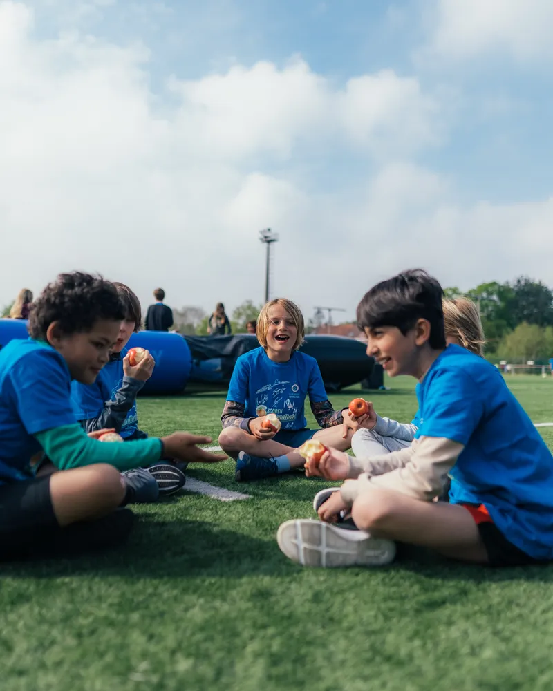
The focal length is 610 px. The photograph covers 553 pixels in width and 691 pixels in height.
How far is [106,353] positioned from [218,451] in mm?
2551

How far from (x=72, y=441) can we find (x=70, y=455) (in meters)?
0.05

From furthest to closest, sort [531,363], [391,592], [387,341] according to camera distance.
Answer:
[531,363]
[387,341]
[391,592]

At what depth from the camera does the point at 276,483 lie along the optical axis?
3695mm

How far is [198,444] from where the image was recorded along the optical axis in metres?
2.36

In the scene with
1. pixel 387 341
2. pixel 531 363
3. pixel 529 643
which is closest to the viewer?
pixel 529 643

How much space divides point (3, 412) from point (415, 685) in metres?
1.55

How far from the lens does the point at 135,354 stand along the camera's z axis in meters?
3.32

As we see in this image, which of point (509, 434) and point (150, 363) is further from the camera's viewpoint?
point (150, 363)

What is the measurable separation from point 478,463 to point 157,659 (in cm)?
125

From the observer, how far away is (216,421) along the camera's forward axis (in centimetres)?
696

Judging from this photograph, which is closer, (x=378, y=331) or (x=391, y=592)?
(x=391, y=592)

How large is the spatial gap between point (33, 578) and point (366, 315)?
56.8 inches

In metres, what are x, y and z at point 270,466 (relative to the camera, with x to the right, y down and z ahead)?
(-0.04, 0.76, 3.81)

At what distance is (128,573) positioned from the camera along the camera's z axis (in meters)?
2.03

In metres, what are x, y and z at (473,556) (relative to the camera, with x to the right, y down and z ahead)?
(0.69, 0.74, 2.13)

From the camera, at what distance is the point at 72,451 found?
6.78 ft

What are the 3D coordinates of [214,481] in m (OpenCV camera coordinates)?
(-0.38, 0.84, 3.77)

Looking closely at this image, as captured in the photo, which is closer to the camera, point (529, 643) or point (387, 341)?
point (529, 643)

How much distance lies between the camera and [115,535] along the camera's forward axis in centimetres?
232

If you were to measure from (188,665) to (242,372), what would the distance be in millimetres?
2757

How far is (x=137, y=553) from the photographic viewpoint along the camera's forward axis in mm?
2250

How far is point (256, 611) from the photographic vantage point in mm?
1716
